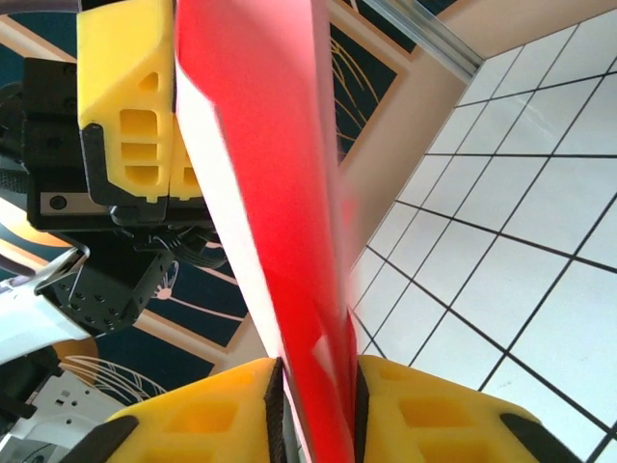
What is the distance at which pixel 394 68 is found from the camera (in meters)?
0.733

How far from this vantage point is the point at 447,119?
69.1cm

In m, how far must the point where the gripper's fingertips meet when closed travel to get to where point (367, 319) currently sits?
0.498

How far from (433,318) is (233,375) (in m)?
0.405

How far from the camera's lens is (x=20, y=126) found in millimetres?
205

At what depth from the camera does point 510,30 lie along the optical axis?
0.600m

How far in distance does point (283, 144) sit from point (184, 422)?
0.051m

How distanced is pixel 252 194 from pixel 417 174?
0.664 meters

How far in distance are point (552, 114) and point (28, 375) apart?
654 millimetres

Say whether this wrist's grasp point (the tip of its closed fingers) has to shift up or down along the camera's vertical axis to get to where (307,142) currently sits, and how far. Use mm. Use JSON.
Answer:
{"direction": "up", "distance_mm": 50}

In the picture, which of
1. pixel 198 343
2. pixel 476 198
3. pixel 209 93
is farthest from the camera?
pixel 198 343

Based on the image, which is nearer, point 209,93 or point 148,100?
point 209,93

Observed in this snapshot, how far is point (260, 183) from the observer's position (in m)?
0.065

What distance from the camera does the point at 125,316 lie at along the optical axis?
0.260 meters

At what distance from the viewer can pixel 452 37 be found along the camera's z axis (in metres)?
0.708

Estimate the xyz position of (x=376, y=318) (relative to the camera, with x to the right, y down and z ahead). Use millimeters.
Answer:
(99, 121, 554)

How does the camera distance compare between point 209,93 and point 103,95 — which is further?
point 103,95

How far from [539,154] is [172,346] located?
72.1cm

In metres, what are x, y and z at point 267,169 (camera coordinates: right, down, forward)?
(-0.007, -0.011, 0.064)

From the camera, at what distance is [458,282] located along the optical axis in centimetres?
43.8

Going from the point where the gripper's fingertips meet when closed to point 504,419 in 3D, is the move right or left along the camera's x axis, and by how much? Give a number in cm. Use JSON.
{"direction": "right", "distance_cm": 3.0}

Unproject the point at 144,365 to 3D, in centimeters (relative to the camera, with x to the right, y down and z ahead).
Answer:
(-33.8, 26.6, 77.9)

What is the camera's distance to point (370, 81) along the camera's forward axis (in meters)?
0.732

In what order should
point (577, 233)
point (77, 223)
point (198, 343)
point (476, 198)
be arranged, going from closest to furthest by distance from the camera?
1. point (77, 223)
2. point (577, 233)
3. point (476, 198)
4. point (198, 343)

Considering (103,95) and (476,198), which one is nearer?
(103,95)

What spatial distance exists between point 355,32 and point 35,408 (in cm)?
74.3

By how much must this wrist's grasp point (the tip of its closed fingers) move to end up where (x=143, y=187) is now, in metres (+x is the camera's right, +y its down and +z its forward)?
(-0.059, -0.051, 0.037)
